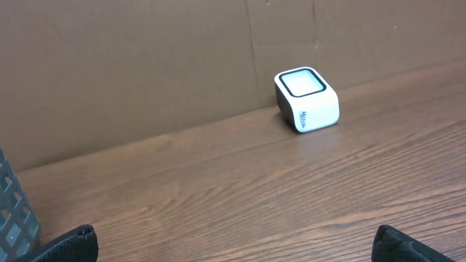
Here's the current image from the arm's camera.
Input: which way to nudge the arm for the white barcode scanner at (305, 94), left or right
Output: right
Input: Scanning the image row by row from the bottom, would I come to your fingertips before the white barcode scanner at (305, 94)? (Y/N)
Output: Y
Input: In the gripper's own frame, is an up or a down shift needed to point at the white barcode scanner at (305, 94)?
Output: down
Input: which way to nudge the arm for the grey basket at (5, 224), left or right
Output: left
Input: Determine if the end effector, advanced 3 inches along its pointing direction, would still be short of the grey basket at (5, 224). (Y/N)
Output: Y
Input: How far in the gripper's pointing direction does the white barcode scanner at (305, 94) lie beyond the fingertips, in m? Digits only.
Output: 0.414
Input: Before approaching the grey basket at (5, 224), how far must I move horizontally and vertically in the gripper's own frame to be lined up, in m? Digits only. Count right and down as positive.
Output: (-0.242, 0.125)
